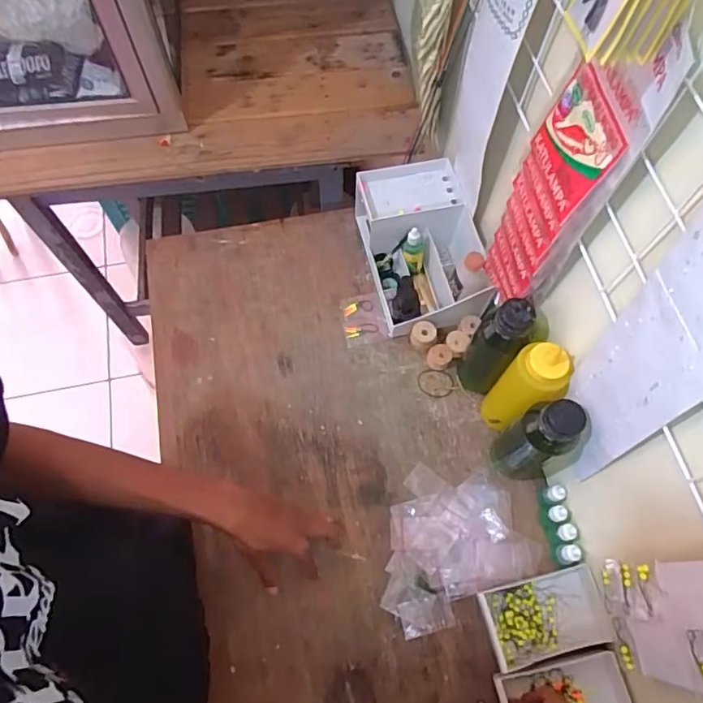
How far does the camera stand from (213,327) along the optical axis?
0.783 meters

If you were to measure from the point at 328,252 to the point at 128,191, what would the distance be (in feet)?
1.078

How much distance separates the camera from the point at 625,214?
458 millimetres

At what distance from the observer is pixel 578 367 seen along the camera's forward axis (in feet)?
1.841

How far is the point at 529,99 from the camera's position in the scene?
0.563 m

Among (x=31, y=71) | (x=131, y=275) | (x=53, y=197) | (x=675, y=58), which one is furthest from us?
(x=131, y=275)

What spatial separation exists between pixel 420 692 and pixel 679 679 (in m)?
0.272

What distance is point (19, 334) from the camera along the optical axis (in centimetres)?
170.1

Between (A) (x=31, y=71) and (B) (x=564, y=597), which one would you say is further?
(A) (x=31, y=71)

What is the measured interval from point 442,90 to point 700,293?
49.6 cm

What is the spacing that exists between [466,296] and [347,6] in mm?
592

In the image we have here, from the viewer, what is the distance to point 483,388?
0.729 meters

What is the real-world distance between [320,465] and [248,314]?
0.250 meters

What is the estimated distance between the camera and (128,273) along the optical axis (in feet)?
5.292

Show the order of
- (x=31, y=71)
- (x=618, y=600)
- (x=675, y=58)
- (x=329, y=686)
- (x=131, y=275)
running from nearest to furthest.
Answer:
(x=675, y=58)
(x=618, y=600)
(x=329, y=686)
(x=31, y=71)
(x=131, y=275)

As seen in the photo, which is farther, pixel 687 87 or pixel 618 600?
pixel 618 600

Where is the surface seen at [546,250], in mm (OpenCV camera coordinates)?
(195, -101, 528)

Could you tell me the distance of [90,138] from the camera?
2.586 ft

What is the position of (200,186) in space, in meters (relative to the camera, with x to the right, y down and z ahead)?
(-0.239, -0.261, 0.838)

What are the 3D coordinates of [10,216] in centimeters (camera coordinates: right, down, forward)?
(-99.7, -39.6, 155.1)

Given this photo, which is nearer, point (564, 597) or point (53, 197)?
point (564, 597)

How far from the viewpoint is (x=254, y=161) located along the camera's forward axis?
80.5 centimetres

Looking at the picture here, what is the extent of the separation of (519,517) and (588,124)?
0.465 metres
